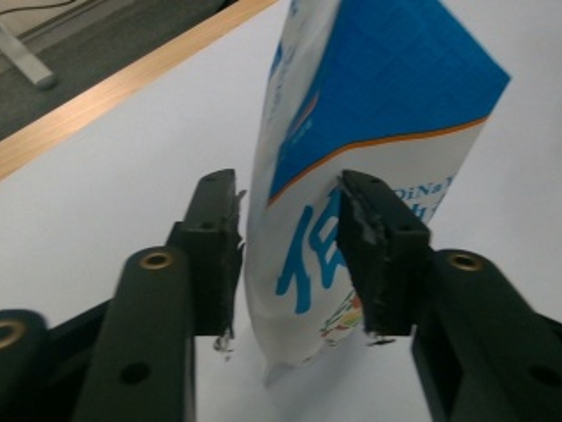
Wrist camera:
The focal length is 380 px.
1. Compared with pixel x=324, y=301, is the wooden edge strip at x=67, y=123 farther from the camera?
Yes.
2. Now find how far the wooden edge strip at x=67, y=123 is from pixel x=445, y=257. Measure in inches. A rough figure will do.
12in.
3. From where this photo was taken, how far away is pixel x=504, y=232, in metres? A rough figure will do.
0.25m.
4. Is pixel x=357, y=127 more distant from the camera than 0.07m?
Yes.
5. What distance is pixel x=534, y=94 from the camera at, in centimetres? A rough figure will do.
31cm.
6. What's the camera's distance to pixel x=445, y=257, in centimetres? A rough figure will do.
8cm.
